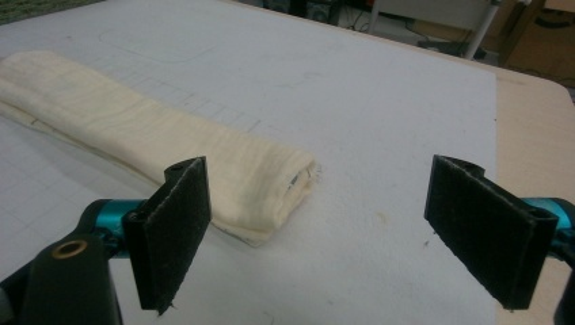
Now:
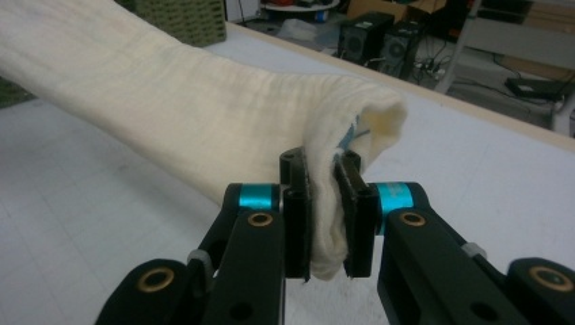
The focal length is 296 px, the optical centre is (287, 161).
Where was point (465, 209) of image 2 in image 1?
[375, 101]
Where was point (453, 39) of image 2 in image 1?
[369, 9]
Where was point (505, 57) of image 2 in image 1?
[414, 23]
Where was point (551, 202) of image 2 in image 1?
[438, 92]
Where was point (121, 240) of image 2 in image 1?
[57, 151]
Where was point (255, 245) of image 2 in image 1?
on the gripper
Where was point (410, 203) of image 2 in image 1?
on the gripper
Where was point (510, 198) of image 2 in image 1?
[409, 92]
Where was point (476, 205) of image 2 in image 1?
[383, 98]
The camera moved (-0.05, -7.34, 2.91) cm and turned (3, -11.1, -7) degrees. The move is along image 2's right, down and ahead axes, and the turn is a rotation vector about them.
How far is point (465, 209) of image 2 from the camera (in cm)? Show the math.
Same point in image 1: (375, 101)
Lens distortion: small
Without the rotation = (375, 101) rotated by (-3, 11.1, 7) degrees = (447, 128)
Parallax in y = 128 - 209 = -81 px
Pixels from centre = 128 - 161 = -33 px
Depth = (focal length · move down - pixels from centre · move ahead) / parallax = (296 · (-7.34) - (-33) · 2.91) / (-81) = (-2172.64 - (-96.03)) / (-81) = -2076.61 / (-81) = 25.6 cm
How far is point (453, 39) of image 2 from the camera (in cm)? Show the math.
Same point in image 1: (369, 9)
Lens distortion: small
Without the rotation = (369, 9) rotated by (-3, 11.1, 7) degrees = (451, 32)
Parallax in y = 32 - 39 = -7 px, too small to triangulate
Depth by eye ≈ 248.3 cm
